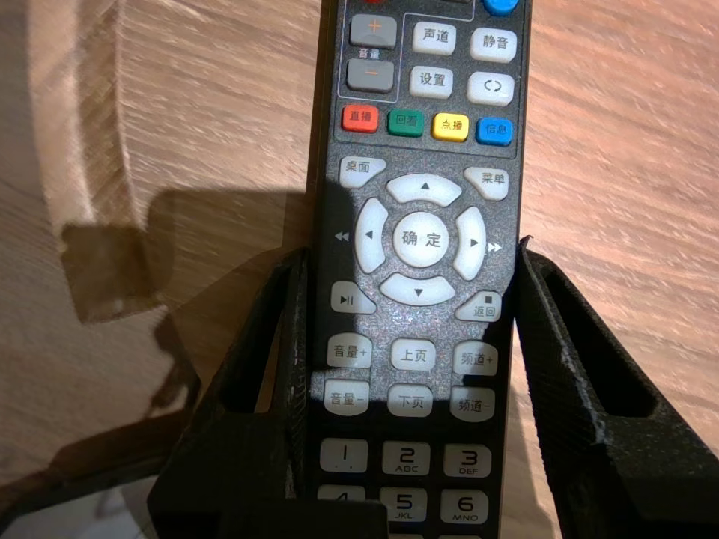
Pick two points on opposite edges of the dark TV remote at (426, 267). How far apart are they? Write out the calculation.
Actual size ≈ 3.8 cm
Opposite edges: (313, 261), (511, 272)
Size in pixels = √((511 - 313)² + (272 - 261)²) = 198 px
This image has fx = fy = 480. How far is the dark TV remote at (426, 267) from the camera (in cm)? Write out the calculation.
Depth = focal length × actual size / size in pixels = 480 × 3.8 / 198 = 9.2 cm
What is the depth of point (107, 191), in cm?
11.9
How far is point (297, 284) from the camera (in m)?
0.087
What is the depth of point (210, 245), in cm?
12.3
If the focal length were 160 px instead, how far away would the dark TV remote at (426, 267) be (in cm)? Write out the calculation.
Depth = focal length × actual size / size in pixels = 160 × 3.8 / 198 = 3.1 cm
